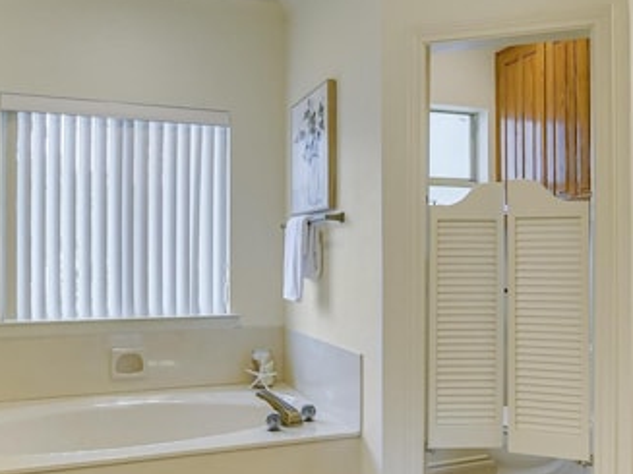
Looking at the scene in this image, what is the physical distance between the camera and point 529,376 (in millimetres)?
2269

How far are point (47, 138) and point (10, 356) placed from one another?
111 centimetres

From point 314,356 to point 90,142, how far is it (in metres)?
1.61

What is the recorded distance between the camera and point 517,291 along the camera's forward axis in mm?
2292

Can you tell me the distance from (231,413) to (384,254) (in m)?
1.35

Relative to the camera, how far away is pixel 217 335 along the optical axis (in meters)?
3.49

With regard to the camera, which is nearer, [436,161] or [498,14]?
[498,14]

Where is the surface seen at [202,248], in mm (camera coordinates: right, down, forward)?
(-624, 72, 3535)

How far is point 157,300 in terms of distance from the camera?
3451mm

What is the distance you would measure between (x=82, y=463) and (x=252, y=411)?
993 mm

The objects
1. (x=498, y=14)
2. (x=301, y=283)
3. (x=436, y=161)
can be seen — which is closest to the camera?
(x=498, y=14)

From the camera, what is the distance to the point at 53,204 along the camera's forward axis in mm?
3323

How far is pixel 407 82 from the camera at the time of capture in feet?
7.63

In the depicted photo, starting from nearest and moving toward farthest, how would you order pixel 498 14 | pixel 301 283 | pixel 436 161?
1. pixel 498 14
2. pixel 301 283
3. pixel 436 161

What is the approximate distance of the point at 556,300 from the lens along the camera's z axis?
223 cm

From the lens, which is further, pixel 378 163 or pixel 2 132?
pixel 2 132

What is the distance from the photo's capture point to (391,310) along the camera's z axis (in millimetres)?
2311

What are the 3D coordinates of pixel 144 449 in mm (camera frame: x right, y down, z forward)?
(-643, 807, 2380)

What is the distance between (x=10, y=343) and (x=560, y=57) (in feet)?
10.6

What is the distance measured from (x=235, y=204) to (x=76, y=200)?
0.81m

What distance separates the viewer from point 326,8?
2.97m

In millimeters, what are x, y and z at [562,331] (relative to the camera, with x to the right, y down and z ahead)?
(901, 348, 2218)

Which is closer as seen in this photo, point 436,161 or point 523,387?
point 523,387
